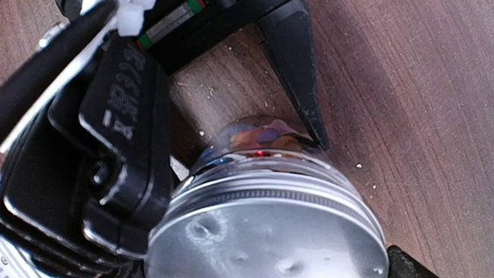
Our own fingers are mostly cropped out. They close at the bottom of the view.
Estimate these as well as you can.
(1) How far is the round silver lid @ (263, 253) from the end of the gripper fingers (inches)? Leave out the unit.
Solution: 0.6
